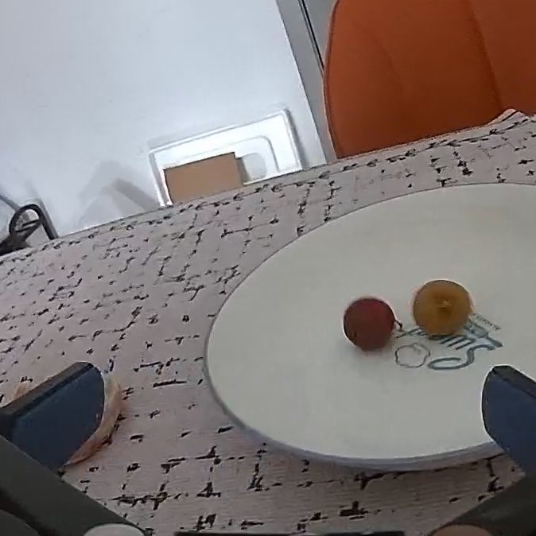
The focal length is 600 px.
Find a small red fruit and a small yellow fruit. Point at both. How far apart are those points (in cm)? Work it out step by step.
Small red fruit: pixel (369, 323), depth ~ 27.2 cm
Small yellow fruit: pixel (442, 304), depth ~ 26.9 cm
Difference in the image plane ~ 3.5 cm
Depth difference = 27.2 - 26.9 = 0.3 cm
Total distance = sqrt(difference in the image plane**2 + depth difference**2) = sqrt(3.5**2 + 0.3**2) = 3.5 cm
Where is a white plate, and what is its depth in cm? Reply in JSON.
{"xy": [512, 243], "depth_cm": 30.1}
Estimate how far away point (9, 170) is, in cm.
194.2
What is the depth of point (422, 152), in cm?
51.4
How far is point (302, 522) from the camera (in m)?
0.204
